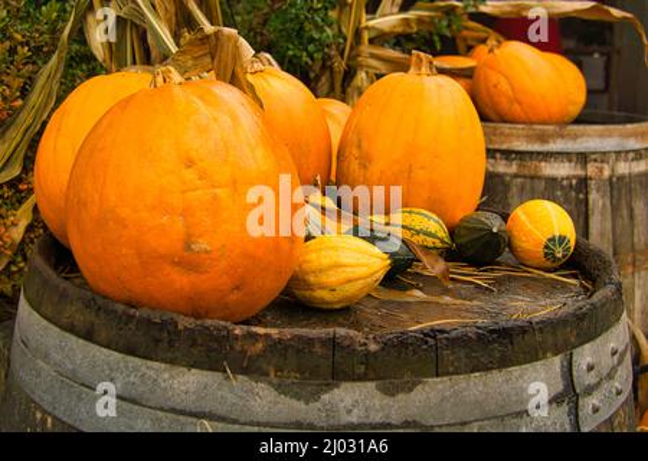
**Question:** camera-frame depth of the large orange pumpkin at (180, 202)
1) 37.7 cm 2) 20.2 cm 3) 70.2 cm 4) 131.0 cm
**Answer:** 4)

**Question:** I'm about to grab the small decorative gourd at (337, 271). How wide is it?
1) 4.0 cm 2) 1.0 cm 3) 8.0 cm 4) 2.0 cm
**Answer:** 3)

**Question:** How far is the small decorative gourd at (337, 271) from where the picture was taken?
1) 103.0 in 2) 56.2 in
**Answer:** 2)

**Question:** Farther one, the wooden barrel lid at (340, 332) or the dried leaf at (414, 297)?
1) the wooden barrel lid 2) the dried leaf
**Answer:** 2)

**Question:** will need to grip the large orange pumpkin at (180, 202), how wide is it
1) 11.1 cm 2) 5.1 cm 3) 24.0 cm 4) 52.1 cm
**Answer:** 3)

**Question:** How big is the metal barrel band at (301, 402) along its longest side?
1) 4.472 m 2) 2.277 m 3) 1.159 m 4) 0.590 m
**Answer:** 4)

